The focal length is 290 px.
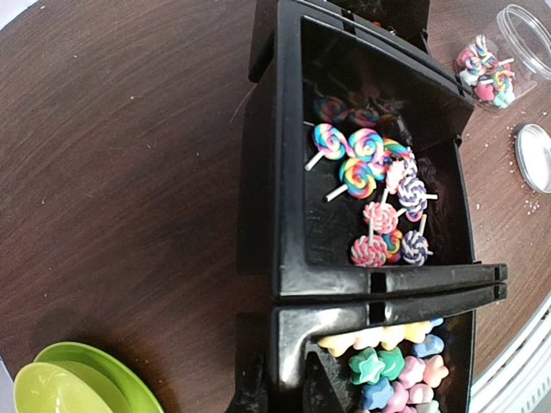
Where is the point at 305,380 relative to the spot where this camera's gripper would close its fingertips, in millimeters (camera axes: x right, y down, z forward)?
(5, -6, -19)

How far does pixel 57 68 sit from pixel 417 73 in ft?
1.138

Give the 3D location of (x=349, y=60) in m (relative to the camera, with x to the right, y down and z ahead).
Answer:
(0.034, -0.078, 0.130)

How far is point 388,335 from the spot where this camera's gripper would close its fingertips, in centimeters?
9.3

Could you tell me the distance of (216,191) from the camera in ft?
0.731

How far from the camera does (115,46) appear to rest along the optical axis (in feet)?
0.765

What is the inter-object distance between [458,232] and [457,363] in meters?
0.094

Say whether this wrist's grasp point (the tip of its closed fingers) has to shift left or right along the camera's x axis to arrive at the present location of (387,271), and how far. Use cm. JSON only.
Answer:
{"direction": "right", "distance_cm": 3.3}

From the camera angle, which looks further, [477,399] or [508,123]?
[508,123]

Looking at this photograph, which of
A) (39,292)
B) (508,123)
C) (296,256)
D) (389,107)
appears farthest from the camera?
(508,123)

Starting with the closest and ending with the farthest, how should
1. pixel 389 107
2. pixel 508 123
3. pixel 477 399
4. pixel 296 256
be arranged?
1. pixel 296 256
2. pixel 389 107
3. pixel 477 399
4. pixel 508 123

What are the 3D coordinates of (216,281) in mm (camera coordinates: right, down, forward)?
(-51, 51, 214)

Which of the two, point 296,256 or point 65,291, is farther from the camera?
point 65,291

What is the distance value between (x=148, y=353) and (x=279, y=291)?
0.191m

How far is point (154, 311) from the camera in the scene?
0.206 meters

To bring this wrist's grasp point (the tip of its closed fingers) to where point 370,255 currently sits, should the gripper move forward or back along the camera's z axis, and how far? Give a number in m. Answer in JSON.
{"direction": "forward", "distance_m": 0.083}

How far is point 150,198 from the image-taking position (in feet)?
0.713

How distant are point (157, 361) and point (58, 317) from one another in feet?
0.336

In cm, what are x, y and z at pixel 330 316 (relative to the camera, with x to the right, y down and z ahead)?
(1.3, 2.9, 7.8)

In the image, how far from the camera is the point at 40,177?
0.688ft

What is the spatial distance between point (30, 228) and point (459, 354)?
374 millimetres

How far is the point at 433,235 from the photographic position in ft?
0.649

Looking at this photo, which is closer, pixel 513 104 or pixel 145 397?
pixel 145 397

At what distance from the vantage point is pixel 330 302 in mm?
80

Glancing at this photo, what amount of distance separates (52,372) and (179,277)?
0.129m

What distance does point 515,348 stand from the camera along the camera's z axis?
0.746ft

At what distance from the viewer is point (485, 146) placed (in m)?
0.253
